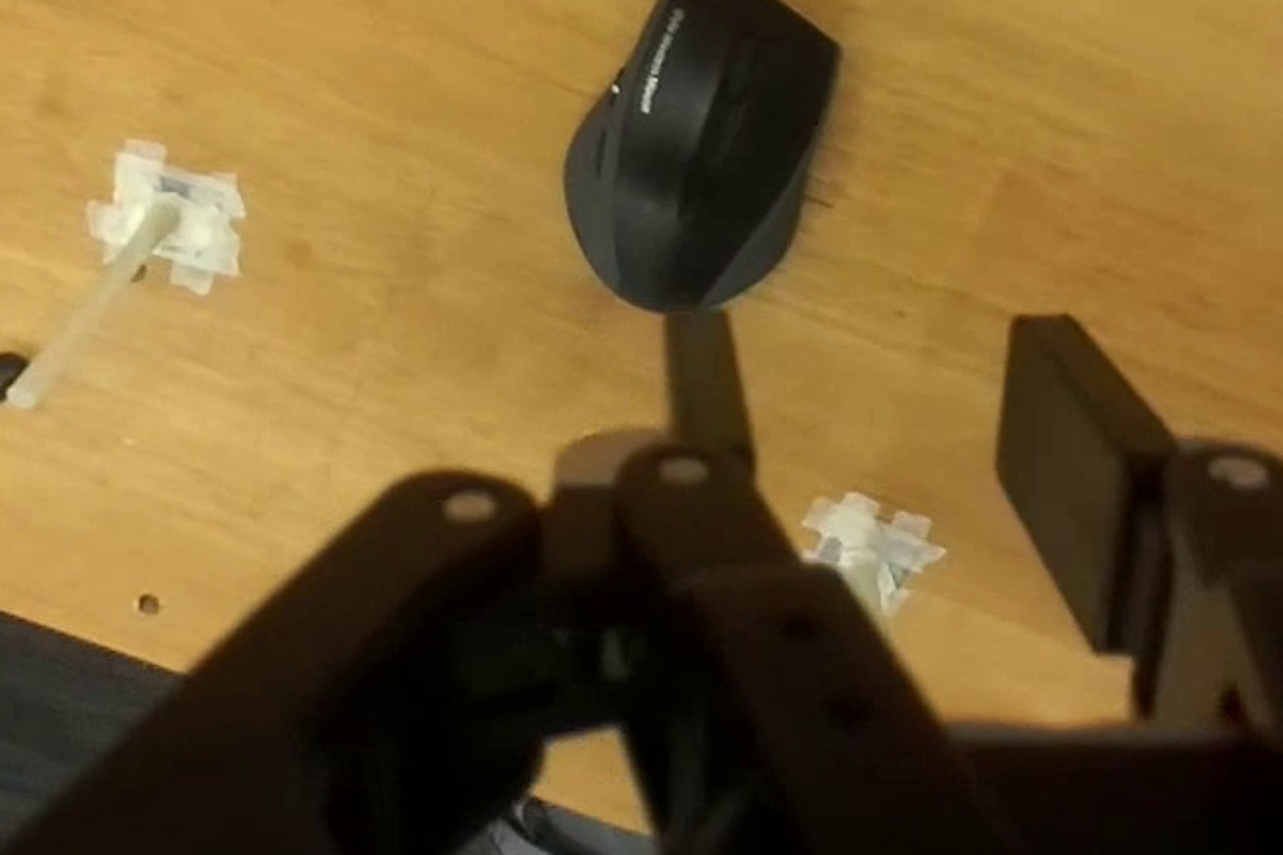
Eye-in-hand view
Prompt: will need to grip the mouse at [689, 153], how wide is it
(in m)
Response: Something like 0.066 meters.

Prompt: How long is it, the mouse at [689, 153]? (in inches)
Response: 3.8 inches.

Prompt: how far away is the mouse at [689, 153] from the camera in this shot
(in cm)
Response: 40.0 centimeters from the camera.

